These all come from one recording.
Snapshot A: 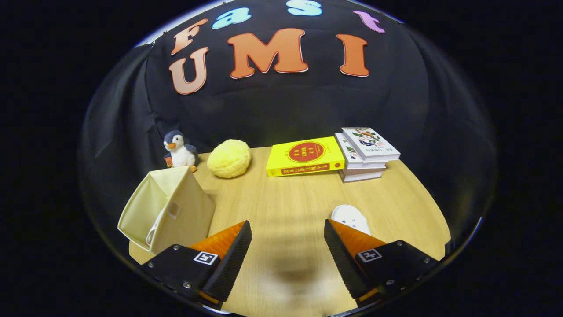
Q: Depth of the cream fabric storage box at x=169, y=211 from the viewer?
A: The depth is 196 mm.
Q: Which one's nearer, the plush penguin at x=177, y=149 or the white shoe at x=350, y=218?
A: The white shoe is nearer the lens.
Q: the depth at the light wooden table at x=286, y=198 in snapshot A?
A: Around 416 mm.
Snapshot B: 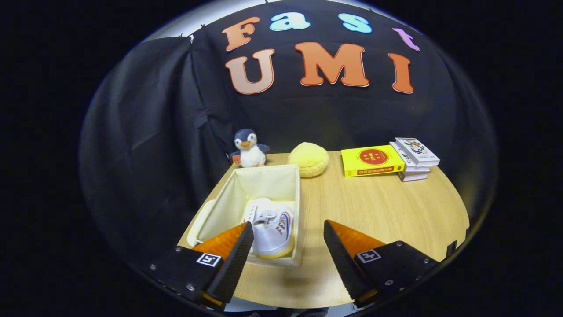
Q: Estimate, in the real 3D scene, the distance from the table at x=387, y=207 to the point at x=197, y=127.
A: Roughly 1133 mm.
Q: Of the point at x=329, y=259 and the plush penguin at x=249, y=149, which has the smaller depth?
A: Going with the point at x=329, y=259.
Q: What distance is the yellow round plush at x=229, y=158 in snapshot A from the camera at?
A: Its depth is about 465 mm.
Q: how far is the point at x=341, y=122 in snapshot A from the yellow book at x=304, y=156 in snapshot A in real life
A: Somewhere around 354 mm.
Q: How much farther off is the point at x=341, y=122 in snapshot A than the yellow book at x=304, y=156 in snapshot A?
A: 178 mm more distance.
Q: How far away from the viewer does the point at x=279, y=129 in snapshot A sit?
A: Somewhere near 731 mm.
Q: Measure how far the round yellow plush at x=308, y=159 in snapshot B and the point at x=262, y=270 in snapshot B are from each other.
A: approx 452 mm
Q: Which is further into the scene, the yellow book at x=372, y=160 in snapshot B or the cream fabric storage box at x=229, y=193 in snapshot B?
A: The yellow book, it's more distant.
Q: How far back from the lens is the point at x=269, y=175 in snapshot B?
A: That's 406 mm.
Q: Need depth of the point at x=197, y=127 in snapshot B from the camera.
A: About 814 mm.
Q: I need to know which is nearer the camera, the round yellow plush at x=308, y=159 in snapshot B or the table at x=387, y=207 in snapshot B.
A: The table, I think.
